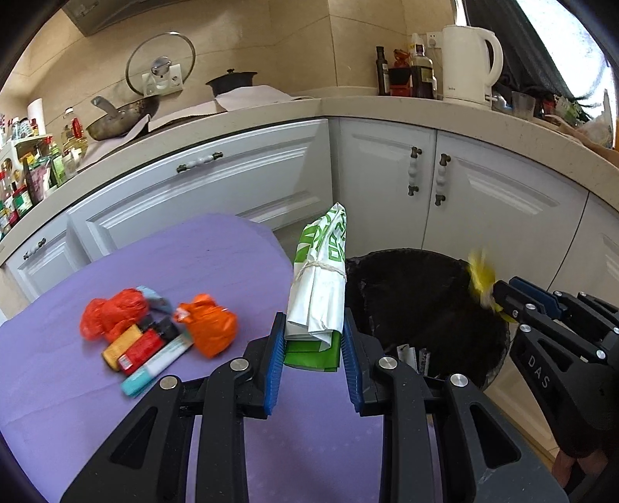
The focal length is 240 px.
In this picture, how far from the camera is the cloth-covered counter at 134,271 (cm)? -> 28.3
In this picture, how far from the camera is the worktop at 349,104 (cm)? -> 55.4
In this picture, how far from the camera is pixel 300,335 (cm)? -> 9.8
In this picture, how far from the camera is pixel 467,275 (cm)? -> 32.1
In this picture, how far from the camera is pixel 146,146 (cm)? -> 44.3
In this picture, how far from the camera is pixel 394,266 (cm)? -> 38.6
